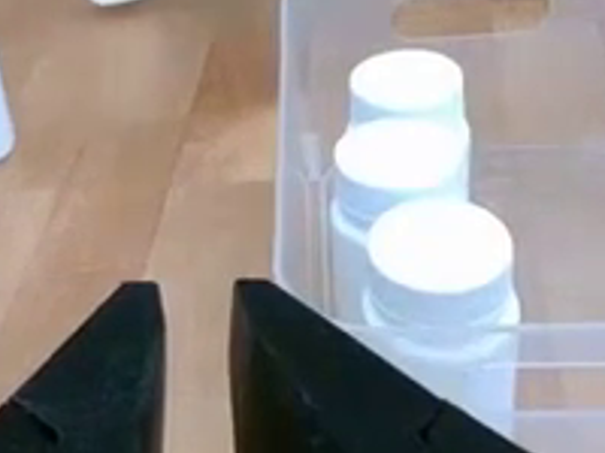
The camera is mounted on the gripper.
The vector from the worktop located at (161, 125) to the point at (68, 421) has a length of 401 mm.
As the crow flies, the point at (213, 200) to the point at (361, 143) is 119 mm.
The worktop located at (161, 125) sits 464 mm from the camera.
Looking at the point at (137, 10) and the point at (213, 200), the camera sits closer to the point at (213, 200).
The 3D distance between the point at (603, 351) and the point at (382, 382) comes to 169 mm.
